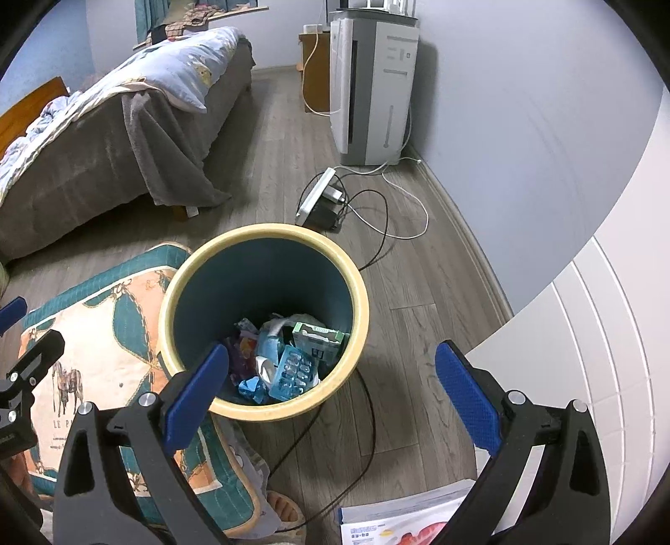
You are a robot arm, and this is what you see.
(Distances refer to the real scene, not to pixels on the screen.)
direct distance the point at (x=521, y=296)–the point at (x=289, y=84):
225.1 centimeters
the point at (x=521, y=296) depth (from camera):
45.0 centimeters
line length the point at (x=288, y=62) to the point at (x=229, y=149):
213.9 centimeters
